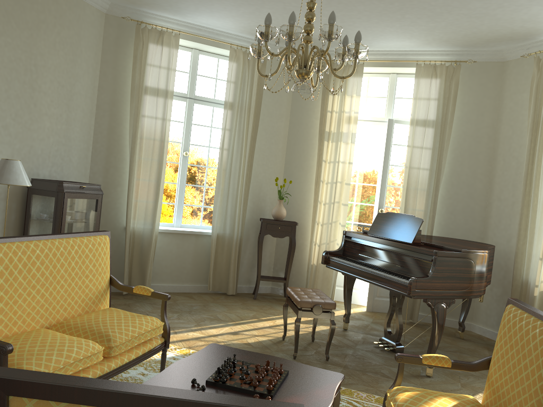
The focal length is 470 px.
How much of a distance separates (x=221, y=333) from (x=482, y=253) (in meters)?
2.68

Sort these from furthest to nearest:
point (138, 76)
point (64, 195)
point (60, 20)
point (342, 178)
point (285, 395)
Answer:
point (342, 178) > point (138, 76) > point (60, 20) > point (64, 195) > point (285, 395)

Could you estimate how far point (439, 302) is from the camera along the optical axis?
13.9 ft

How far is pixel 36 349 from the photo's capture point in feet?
7.94

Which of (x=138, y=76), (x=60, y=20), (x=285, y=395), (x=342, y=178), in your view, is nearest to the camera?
(x=285, y=395)

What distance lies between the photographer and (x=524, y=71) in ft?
18.8

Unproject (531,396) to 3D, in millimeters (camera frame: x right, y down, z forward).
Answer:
(1126, 839, 2040)

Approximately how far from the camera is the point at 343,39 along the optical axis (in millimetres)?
2953

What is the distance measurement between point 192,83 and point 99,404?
20.0 ft

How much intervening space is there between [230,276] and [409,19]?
3943 millimetres

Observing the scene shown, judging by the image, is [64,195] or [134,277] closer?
[64,195]

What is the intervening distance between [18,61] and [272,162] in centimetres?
347

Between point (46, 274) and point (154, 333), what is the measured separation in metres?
0.79

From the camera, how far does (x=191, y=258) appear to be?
21.4 feet

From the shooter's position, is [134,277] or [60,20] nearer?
[60,20]

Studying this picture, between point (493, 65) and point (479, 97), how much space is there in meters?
0.43

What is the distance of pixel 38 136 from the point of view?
5.10 metres

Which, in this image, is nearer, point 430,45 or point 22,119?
point 22,119

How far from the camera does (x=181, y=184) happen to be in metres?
6.67

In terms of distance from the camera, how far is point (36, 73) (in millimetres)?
4982

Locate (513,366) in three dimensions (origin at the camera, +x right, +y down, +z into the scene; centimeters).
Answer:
(116, 78, 224)

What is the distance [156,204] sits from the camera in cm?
599

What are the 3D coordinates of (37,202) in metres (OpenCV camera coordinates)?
(-2.43, -0.01, 4.89)
